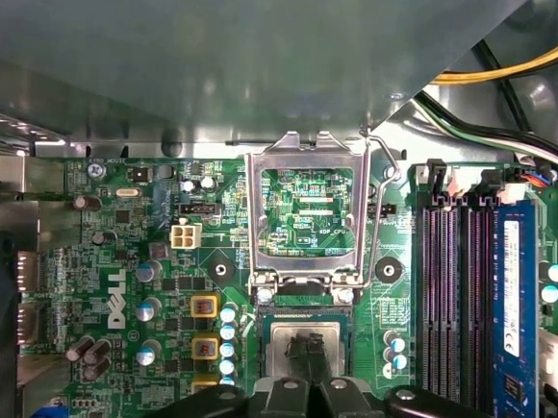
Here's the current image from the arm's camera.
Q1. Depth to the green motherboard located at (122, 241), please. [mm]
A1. Estimated at 171 mm.

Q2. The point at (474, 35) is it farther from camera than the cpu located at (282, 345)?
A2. no

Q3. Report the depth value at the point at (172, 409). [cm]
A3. Somewhere near 9.2 cm.

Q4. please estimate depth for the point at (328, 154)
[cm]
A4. Approximately 14.6 cm.

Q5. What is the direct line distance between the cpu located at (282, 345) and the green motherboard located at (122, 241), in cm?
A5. roughly 8.4 cm

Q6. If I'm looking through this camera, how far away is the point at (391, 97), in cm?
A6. Depth: 10.7 cm.

